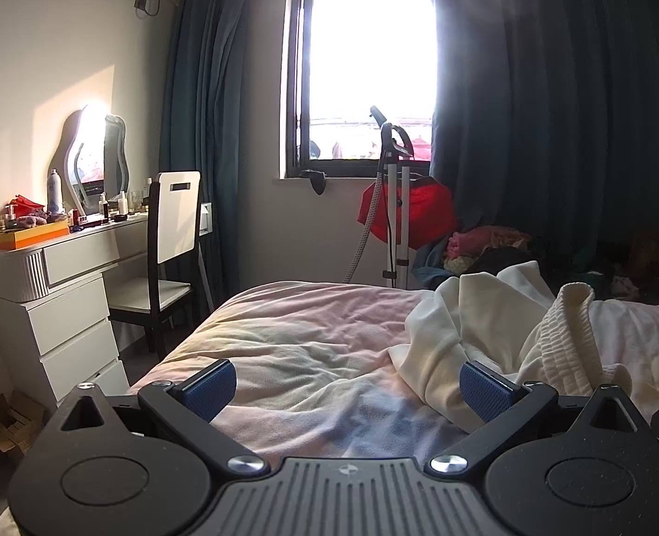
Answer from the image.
Using depth, how far is the bed seen at (300, 337) from the crumpled cream garment seen at (500, 328)? Use a full sentence. Answer: The real-world distance between the bed seen at (300, 337) and the crumpled cream garment seen at (500, 328) is approximately 30 centimeters.
how far away is the bed seen at (300, 337) from the camera in this shot
Use a full sentence. Answer: In this image, the depth of the bed seen at (300, 337) is roughly 53 centimeters.
I'd like to know the distance between the white dressing table seen at (62, 300) and point (515, 162). Use a full sentence. Answer: The white dressing table seen at (62, 300) and point (515, 162) sit about 200 centimeters from each other.
Is the separation between point (337, 212) and the camera under 400 centimeters? (yes/no) Answer: yes
Is the crumpled cream garment seen at (500, 328) less than 27 centimeters from the camera? (yes/no) Answer: no
Where along the depth axis is the white dressing table seen at (62, 300), counting from the camera? Use a full sentence. Answer: From where the picture was taken, the white dressing table seen at (62, 300) is about 89 centimeters away.
I want to know how far point (515, 162) is from the camera. Use a full sentence. Answer: Point (515, 162) has a depth from the camera of 149 centimeters.
How much further from the lens than point (488, 0) is point (222, 11)? Use a full sentence. Answer: The depth of point (222, 11) exceeds that of point (488, 0) by 38 centimeters.
